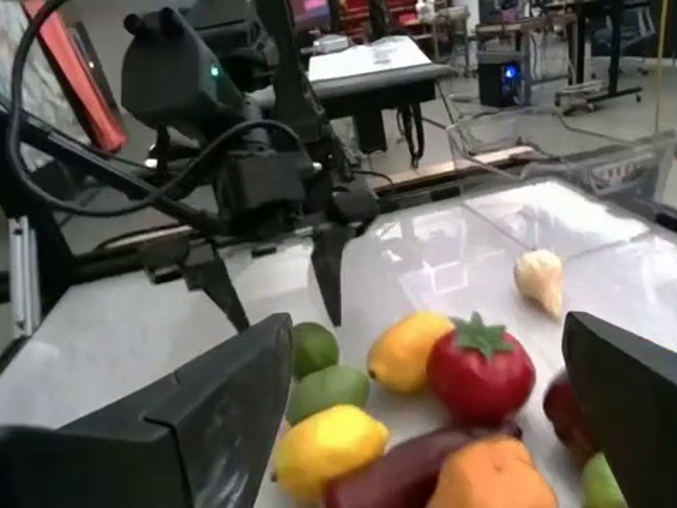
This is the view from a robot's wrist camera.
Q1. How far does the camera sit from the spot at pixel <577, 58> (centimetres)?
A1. 437.6 cm.

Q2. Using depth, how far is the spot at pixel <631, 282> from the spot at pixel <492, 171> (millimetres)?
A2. 264 mm.

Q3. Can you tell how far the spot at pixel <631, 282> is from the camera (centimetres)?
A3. 41.0 cm.

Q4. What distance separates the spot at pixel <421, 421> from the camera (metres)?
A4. 0.322 m.

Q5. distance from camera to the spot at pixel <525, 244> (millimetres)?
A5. 518 mm.

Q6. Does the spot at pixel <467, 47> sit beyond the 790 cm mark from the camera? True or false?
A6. False.

